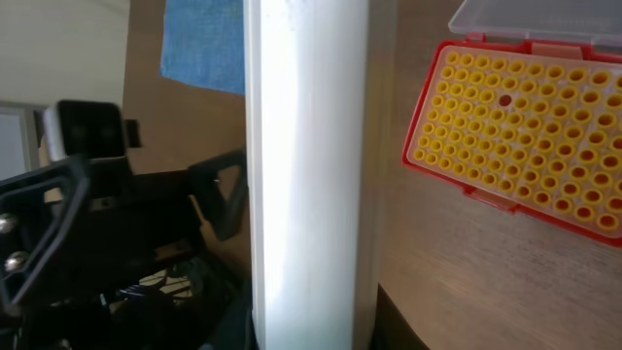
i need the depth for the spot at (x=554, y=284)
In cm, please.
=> 21.3
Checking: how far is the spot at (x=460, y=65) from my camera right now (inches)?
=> 7.7
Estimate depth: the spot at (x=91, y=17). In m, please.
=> 1.312
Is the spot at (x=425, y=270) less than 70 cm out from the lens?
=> Yep
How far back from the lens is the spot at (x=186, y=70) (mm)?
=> 538
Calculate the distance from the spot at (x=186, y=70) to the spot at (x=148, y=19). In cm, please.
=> 20.7
